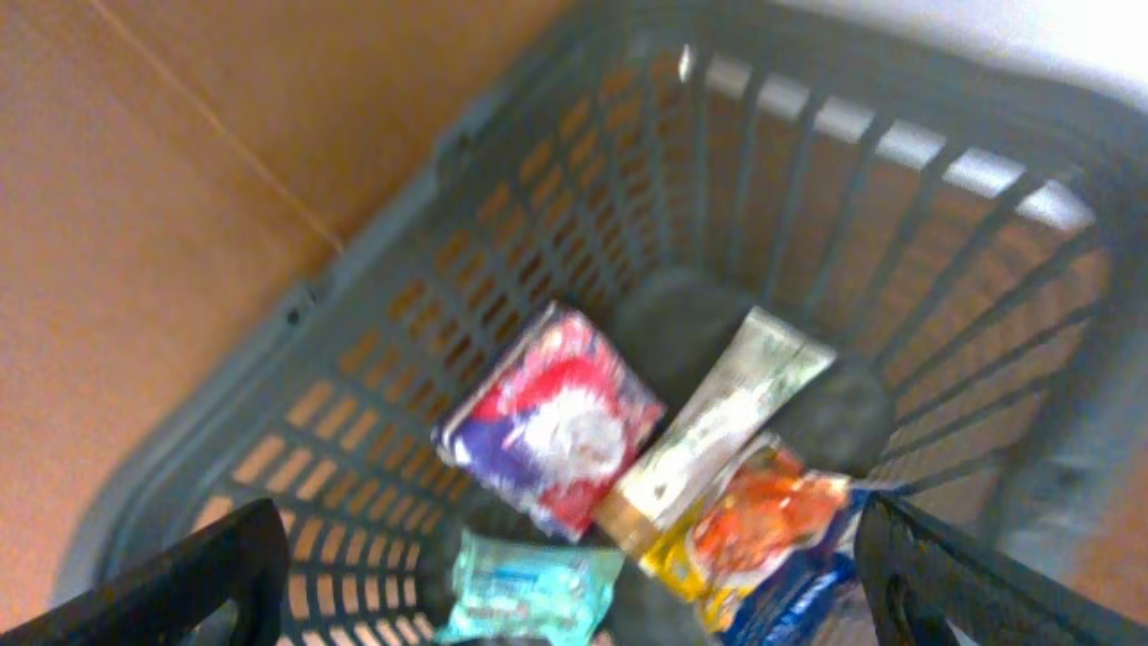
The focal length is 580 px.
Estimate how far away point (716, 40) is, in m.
0.325
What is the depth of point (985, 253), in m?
0.295
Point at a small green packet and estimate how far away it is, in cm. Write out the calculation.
Position in the image: (531, 589)
Edge pixels: (452, 586), (608, 606)
Size in pixels = √((608 - 452)² + (606 - 586)²) = 157 px
Real size ≈ 11.1 cm
Depth = focal length × real size / size in pixels = 580 × 11.1 / 157 = 41.0 cm
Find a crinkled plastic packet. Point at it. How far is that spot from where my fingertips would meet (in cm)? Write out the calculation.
Where the fingertips would meet: pixel (569, 531), depth ≈ 9.5 cm
Crinkled plastic packet: pixel (547, 431), depth ≈ 37.8 cm
Ahead = object depth - fingertip depth = 37.8 - 9.5 = 28.3 cm
Right of the fingertips ≈ -1.7 cm
Down from the fingertips ≈ 3.5 cm
Distance = √(ahead² + right² + down²) = √(28.3² + (-1.7)² + 3.5²) = 28.6 cm
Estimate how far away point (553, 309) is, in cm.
38.3
